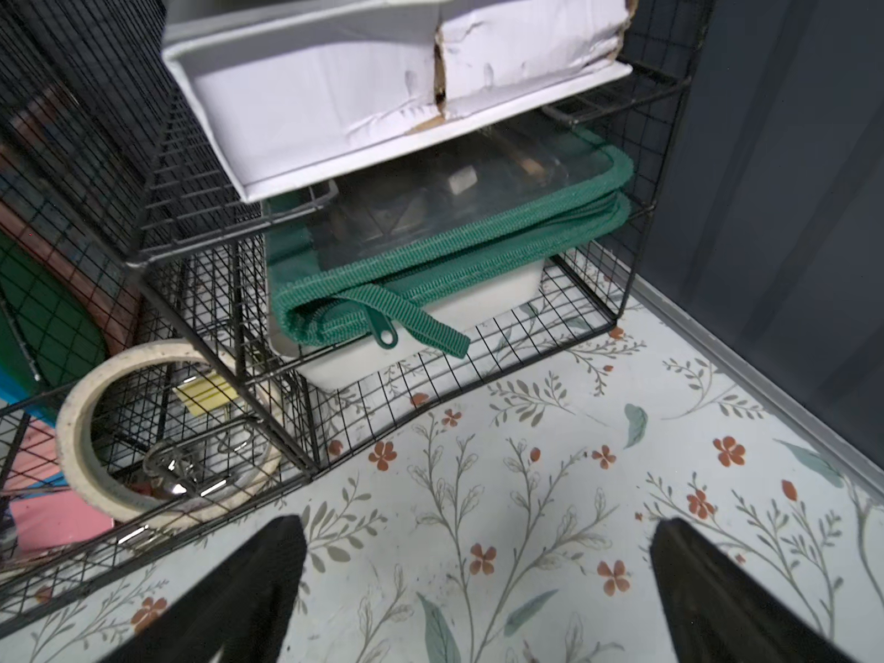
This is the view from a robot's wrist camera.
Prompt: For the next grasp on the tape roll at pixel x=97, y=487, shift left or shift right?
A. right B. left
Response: B

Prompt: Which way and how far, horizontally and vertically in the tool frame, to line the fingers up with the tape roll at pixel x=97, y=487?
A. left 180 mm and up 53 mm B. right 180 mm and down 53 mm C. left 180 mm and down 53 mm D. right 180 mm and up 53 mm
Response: C

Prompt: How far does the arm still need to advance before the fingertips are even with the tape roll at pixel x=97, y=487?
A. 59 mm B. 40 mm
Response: A

